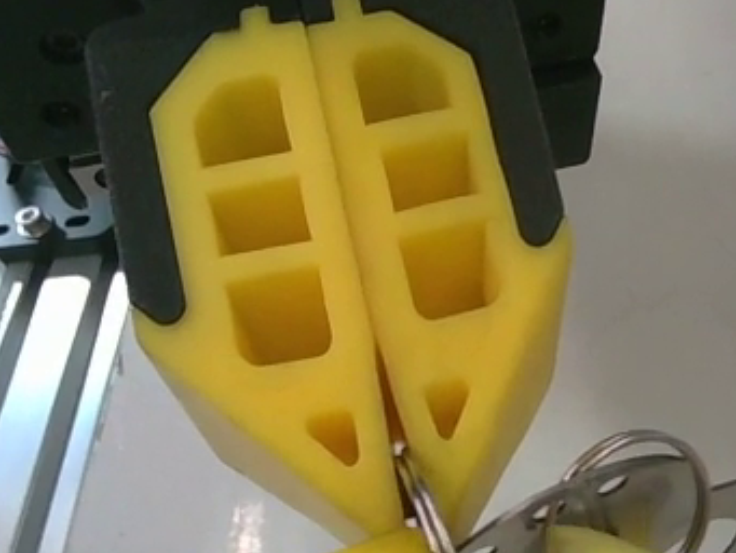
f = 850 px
Distance (point (119, 396), point (661, 411)) (cm): 19
point (253, 381) depth (from camera) (cm): 9
nearer the camera, point (119, 396) or point (393, 465): point (393, 465)
d(point (538, 469), point (253, 381)) (cm): 19
greater camera distance (point (655, 372), point (173, 89)): point (655, 372)
